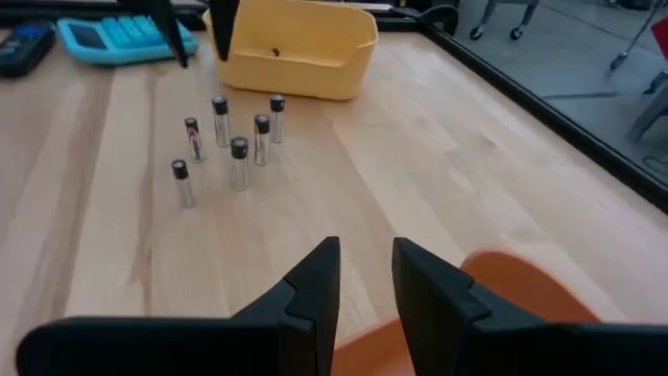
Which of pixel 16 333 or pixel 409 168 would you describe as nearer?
pixel 16 333

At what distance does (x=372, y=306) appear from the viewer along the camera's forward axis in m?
0.23

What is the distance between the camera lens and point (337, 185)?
12.36 inches

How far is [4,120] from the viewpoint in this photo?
12.53 inches

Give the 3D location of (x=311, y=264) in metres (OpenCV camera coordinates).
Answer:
(-0.006, 0.018, 0.081)

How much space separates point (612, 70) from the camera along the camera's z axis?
9.548ft

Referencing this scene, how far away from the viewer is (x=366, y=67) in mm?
407

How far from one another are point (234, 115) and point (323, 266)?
0.33 metres

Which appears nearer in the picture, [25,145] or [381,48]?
[25,145]

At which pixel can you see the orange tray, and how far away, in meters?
(522, 287), 0.177 meters

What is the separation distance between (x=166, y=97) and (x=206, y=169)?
140 millimetres

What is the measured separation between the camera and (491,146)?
1.305 feet

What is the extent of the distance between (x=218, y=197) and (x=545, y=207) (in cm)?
30.8

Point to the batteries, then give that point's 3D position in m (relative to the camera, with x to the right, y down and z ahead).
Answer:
(240,165), at (-0.079, -0.020, 0.275)

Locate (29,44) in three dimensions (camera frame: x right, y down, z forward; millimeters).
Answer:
(-354, -168, 386)

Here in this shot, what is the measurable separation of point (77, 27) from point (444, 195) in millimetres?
491

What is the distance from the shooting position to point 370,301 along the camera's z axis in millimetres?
233

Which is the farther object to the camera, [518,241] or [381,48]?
[381,48]

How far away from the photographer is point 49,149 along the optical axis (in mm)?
297
